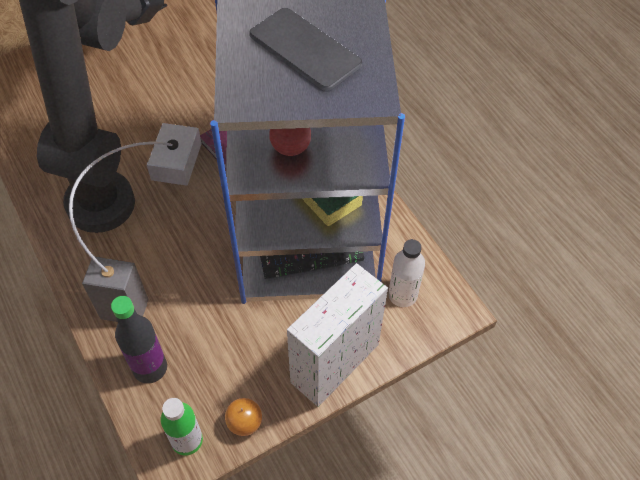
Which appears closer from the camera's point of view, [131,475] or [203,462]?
[203,462]

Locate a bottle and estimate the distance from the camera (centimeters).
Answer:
(181, 427), 116.2 centimeters

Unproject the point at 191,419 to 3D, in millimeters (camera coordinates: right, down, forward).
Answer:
(-195, 272, 1174)

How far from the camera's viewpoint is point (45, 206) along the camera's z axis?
1.518 metres

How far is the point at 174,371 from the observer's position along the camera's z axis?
1334 millimetres

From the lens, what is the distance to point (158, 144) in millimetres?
1534

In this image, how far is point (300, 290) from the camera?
4.600 feet

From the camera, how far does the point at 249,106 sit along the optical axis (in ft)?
3.314

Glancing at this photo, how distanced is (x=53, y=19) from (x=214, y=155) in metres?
0.498

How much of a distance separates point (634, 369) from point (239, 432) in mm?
1455

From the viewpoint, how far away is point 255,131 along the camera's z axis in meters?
1.192

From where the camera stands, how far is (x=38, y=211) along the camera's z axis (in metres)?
1.512

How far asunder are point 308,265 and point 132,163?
44.3 cm

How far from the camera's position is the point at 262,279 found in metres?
1.414

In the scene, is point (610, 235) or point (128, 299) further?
point (610, 235)

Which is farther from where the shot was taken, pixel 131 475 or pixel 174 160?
pixel 131 475

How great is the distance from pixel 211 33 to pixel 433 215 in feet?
3.472

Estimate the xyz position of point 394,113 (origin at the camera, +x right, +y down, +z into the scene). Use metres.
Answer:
(0.097, -0.164, 1.005)
